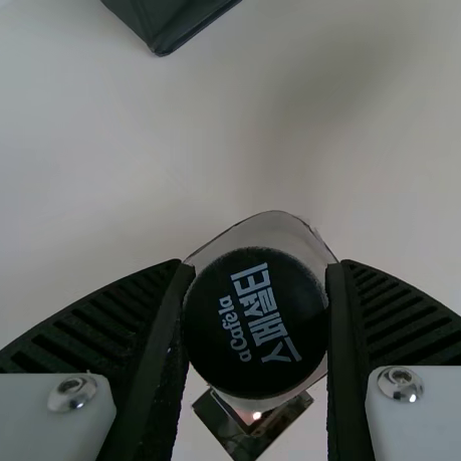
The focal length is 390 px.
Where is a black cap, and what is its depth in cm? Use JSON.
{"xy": [255, 320], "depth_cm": 10.4}
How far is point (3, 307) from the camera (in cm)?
29.7
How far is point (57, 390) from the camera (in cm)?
6.7
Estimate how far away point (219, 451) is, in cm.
28.1
